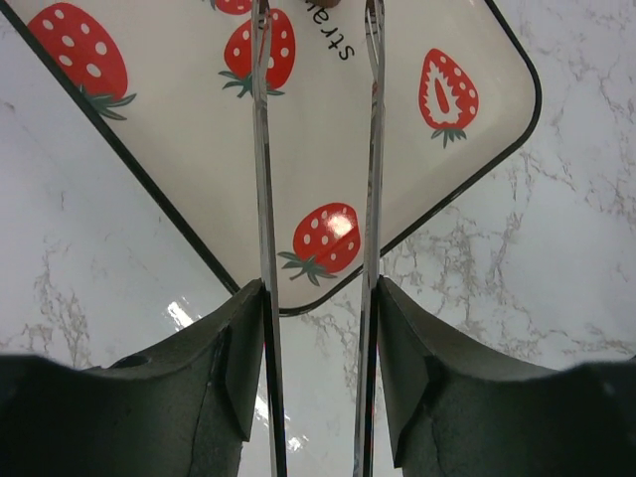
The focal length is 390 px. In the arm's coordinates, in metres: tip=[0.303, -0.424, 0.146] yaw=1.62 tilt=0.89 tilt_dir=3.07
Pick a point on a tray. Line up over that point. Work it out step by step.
Tray: pixel (160, 72)
Going straight down, the gripper lands at: (295, 267)
Offset right in the image ≈ -0.089 m
Offset up in the image ≈ 0.130 m
Image right, in the arm's axes = (cos(yaw), sin(yaw)) = (cos(1.62), sin(1.62)) = (-0.049, 0.999)
Image up, in the arm's axes = (-sin(yaw), cos(yaw)) = (-0.999, -0.049)
Move = offset right × image right + offset up × image up = -0.089 × (-0.049, 0.999) + 0.130 × (-0.999, -0.049) = (-0.126, -0.095) m
Target = tip + move = (0.303, -0.424) + (-0.126, -0.095) = (0.177, -0.519) m
Distance to move = √((-0.126)² + (-0.095)²) = 0.158 m
Lined up to begin with (within 0.02 m)? 0.158 ≥ 0.02, so no
